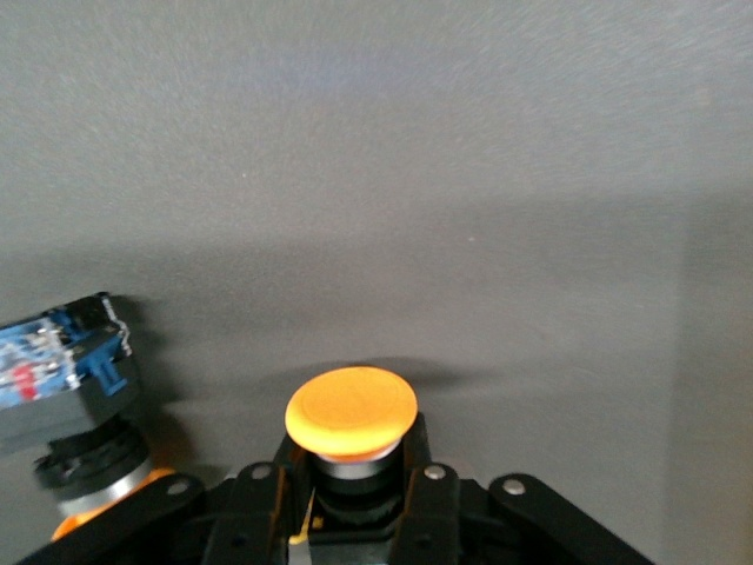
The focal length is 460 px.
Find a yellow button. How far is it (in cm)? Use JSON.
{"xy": [354, 411], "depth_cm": 13.5}
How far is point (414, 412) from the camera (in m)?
0.138
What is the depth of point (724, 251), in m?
0.155
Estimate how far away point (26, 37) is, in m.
0.138
